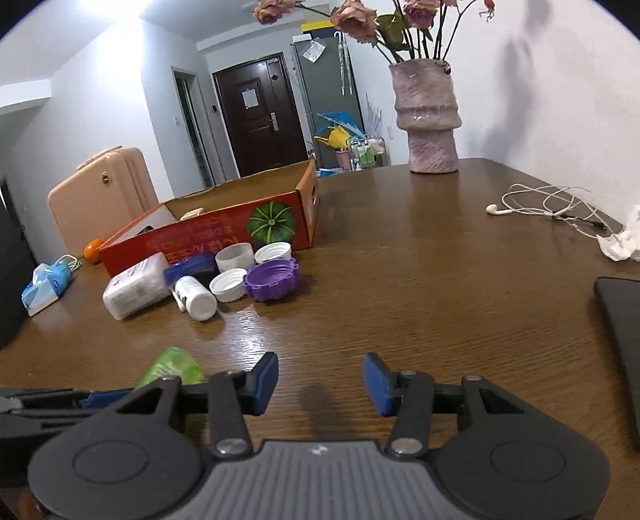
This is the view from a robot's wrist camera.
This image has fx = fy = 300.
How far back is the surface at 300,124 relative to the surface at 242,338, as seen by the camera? About 156.6 inches.
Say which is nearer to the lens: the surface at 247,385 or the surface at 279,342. The surface at 247,385.
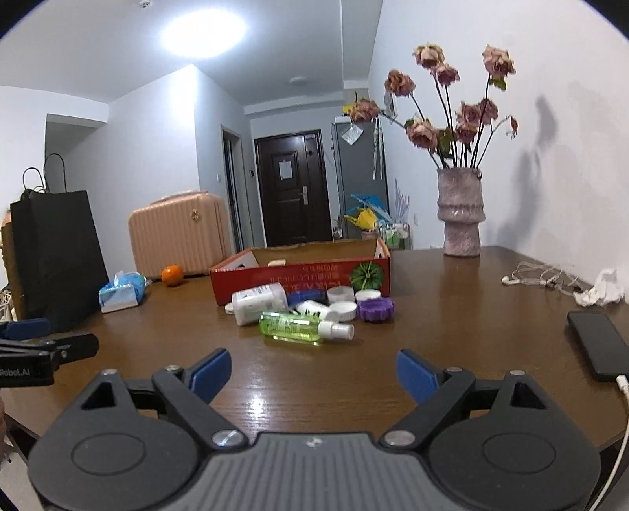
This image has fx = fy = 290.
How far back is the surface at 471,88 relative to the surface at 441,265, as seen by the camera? About 5.0 inches.
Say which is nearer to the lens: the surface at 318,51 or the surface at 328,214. The surface at 318,51.
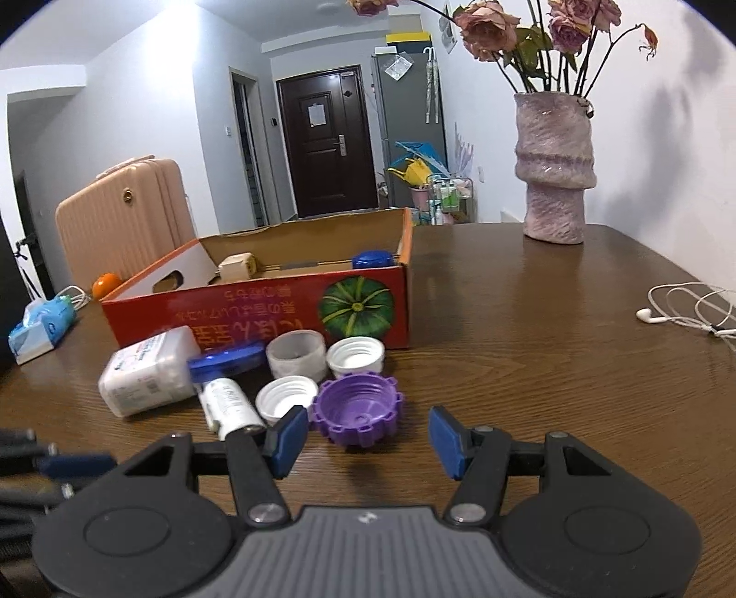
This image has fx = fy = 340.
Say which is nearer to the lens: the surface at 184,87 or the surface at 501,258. The surface at 501,258.
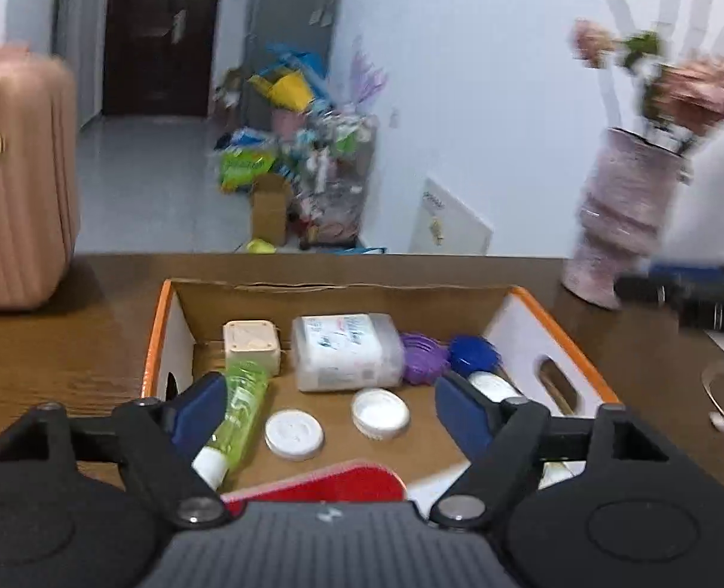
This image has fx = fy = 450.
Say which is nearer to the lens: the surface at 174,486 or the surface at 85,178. The surface at 174,486.
